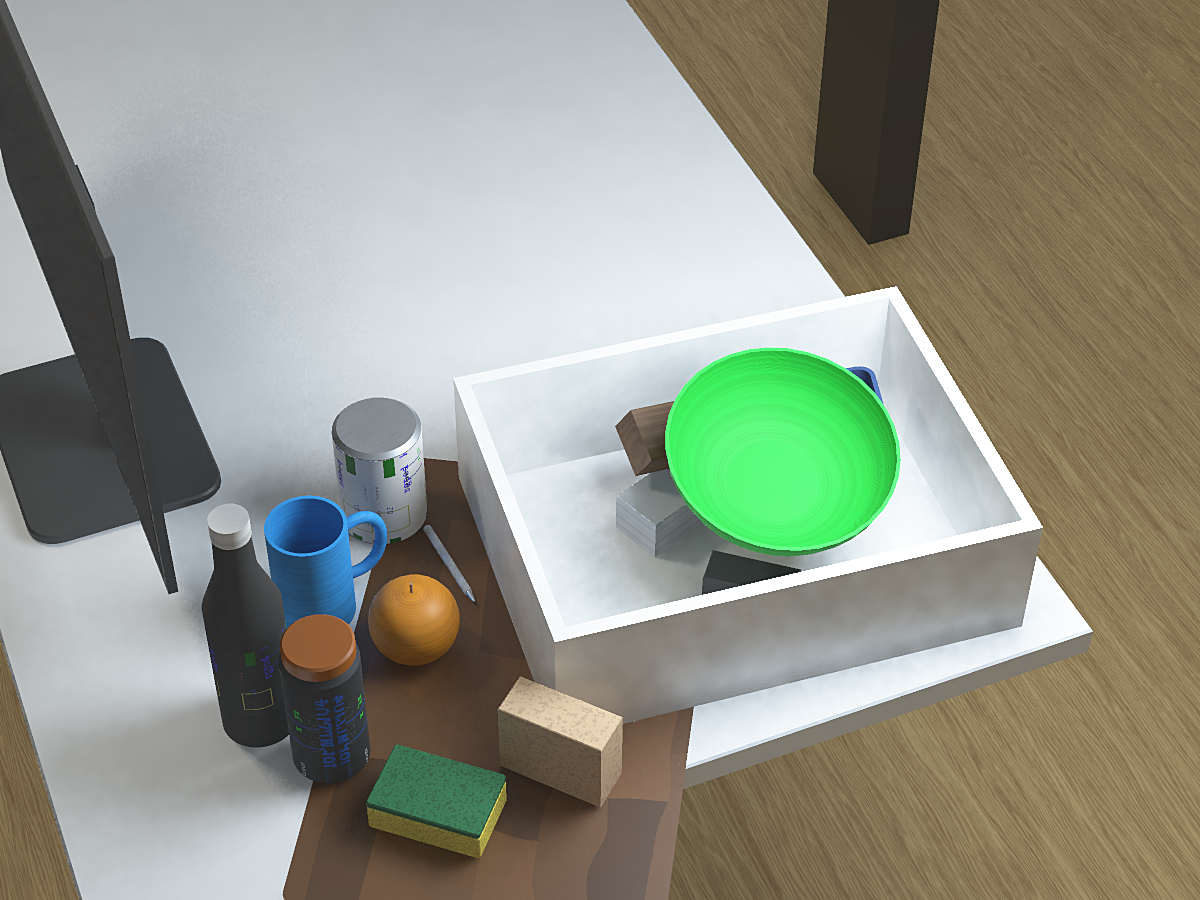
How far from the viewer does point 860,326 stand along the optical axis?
78.83 inches

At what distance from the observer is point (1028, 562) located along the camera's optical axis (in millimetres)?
1824

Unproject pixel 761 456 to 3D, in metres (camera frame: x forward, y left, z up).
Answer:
(1.896, -0.134, -0.005)

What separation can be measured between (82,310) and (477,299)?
47.6 cm

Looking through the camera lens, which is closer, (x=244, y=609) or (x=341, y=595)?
(x=244, y=609)

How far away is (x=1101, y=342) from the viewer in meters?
3.197

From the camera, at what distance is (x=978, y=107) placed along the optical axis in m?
3.577

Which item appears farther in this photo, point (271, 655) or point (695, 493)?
point (695, 493)

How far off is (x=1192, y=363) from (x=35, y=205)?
5.903 ft

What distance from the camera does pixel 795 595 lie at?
1762mm

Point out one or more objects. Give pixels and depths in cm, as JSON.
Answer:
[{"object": "can", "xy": [381, 466], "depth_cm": 187.0}, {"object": "bottle", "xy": [244, 633], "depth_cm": 169.4}]

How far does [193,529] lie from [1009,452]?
55.50 inches

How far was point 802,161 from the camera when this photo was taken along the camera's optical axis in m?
3.479

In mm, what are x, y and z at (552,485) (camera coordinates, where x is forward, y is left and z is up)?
(1989, 41, -31)

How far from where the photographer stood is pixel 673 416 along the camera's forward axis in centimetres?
184.8

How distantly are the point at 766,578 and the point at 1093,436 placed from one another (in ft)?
4.297

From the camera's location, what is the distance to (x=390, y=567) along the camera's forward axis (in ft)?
6.314

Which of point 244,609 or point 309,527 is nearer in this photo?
point 244,609
